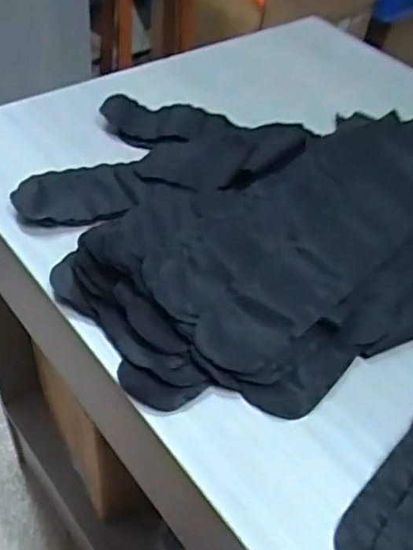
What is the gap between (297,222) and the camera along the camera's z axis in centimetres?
51.4

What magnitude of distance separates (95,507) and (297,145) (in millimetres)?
629

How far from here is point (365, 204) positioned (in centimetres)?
53.2

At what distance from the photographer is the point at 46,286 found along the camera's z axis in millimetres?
494

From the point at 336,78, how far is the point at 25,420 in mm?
715

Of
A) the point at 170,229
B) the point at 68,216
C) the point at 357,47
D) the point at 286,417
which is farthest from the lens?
the point at 357,47

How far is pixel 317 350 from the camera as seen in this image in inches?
18.21

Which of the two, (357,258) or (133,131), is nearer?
(357,258)

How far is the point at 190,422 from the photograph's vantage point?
418 mm

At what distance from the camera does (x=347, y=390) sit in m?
0.453

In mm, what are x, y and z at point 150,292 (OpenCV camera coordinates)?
(-45, 15, 470)

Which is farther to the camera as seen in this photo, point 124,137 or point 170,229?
point 124,137

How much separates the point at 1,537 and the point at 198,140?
2.759ft

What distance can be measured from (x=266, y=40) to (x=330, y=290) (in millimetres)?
472

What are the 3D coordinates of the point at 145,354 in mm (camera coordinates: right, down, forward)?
(-47, 62, 443)

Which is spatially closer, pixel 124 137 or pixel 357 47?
pixel 124 137

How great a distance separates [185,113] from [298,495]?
0.453 metres

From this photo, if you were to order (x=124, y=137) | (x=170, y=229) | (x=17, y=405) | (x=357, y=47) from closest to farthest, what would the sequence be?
1. (x=170, y=229)
2. (x=124, y=137)
3. (x=357, y=47)
4. (x=17, y=405)

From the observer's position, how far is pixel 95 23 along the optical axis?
2.167 metres

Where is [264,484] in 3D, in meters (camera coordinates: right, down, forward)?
(0.040, 0.143, 0.388)

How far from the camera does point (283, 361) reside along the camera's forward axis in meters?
0.449

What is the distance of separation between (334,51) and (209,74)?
0.506 feet

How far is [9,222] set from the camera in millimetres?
548
